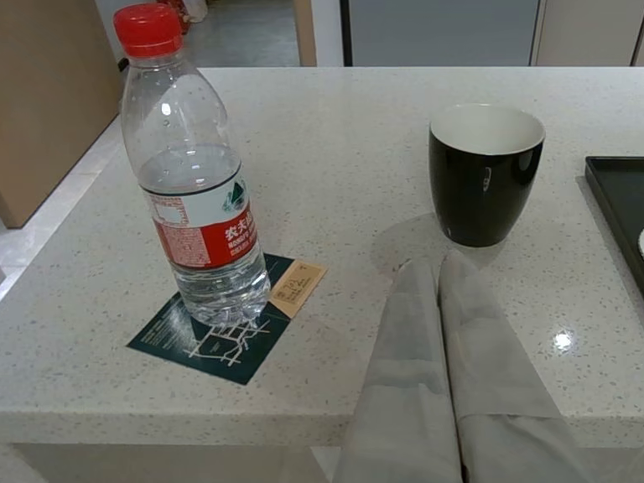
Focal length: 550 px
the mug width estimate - 0.08 m
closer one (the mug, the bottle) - The bottle
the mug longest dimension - 0.12 m
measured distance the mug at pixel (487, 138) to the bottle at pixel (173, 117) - 0.27 m
